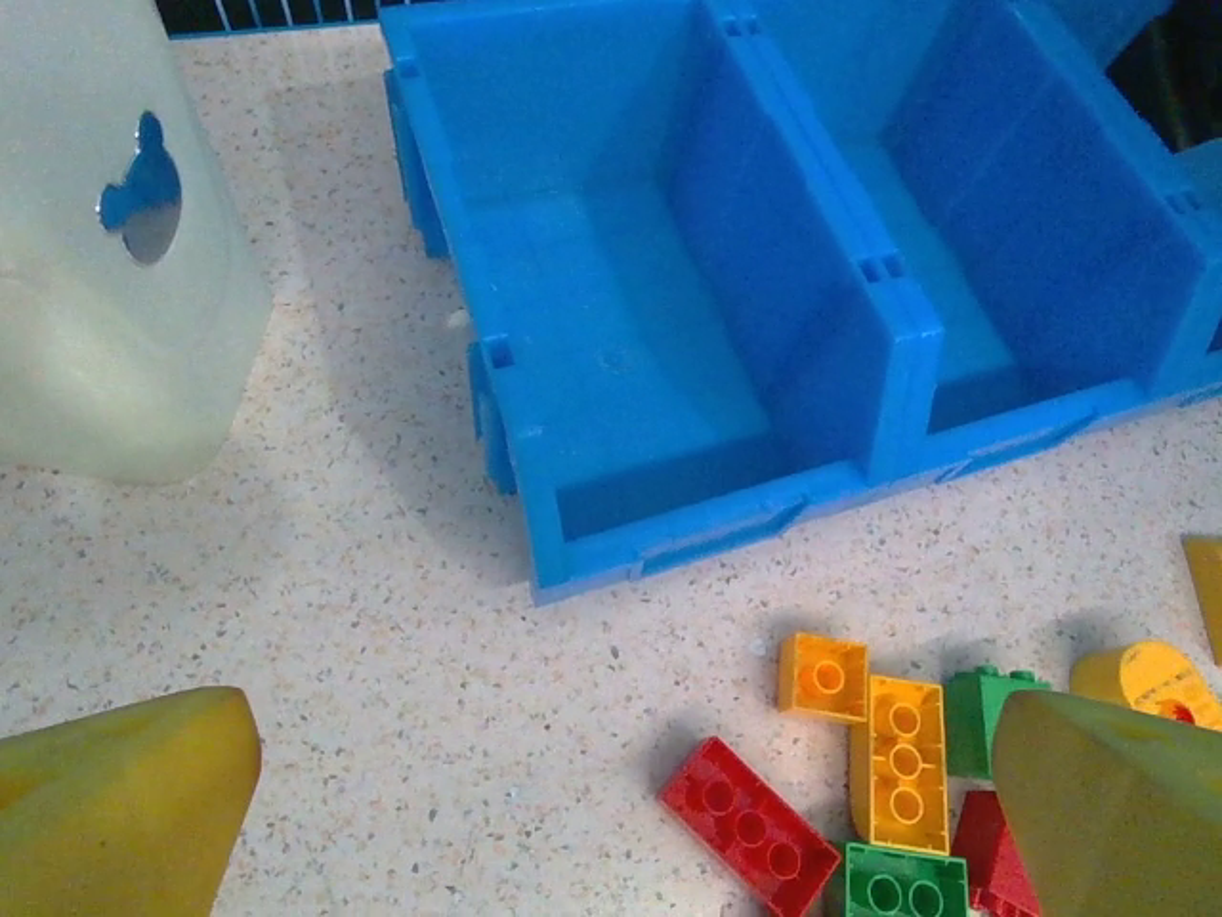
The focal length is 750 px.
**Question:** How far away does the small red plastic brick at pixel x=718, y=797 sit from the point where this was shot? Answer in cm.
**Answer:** 28.4cm

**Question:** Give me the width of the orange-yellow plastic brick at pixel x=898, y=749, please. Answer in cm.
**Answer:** 3.6cm

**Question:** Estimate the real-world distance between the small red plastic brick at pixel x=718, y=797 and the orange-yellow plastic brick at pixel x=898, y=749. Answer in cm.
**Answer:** 7.8cm

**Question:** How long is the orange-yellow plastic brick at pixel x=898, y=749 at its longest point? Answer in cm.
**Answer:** 6.3cm

